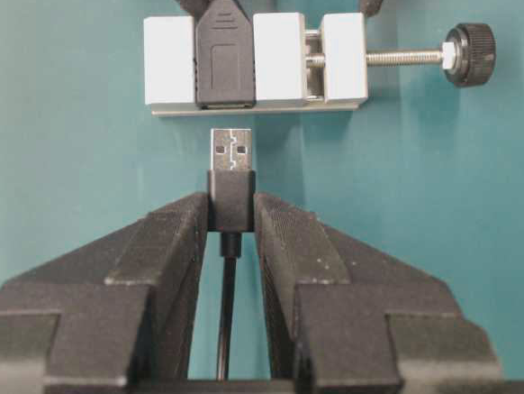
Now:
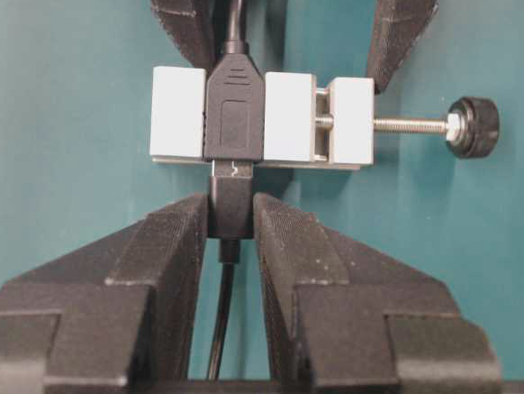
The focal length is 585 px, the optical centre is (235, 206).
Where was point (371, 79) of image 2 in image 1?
[360, 14]
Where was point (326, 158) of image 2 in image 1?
[322, 97]
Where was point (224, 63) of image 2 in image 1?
[211, 9]
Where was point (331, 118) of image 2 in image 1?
[323, 56]
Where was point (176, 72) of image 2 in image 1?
[164, 22]
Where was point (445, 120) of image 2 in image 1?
[440, 49]
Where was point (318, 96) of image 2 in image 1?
[309, 35]
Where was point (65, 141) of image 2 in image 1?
[70, 109]
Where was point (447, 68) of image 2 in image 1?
[440, 0]
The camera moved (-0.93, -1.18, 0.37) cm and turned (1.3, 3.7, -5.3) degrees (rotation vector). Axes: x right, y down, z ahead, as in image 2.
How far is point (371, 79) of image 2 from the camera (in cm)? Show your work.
Match in image 1: (360, 14)
Lens distortion: small
Without the rotation = (360, 14) rotated by (-1.3, -3.7, 5.3) degrees = (336, 41)
Disparity in y = 41 - 79 = -38 px
Pixels from centre = 41 - 206 = -165 px
Depth = (focal length * move down - pixels from centre * move ahead) / disparity = (585 * (-1.18) - (-165) * 0.37) / (-38) = (-690.3 - (-61.05)) / (-38) = -629.25 / (-38) = 16.6 cm
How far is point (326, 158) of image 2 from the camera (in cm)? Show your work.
Match in image 1: (322, 97)
Lens distortion: small
Without the rotation = (322, 97) rotated by (-1.3, -3.7, 5.3) degrees = (292, 118)
Disparity in y = 118 - 158 = -40 px
Pixels from centre = 118 - 206 = -88 px
Depth = (focal length * move down - pixels from centre * move ahead) / disparity = (585 * (-1.18) - (-88) * 0.37) / (-40) = (-690.3 - (-32.56)) / (-40) = -657.74 / (-40) = 16.4 cm
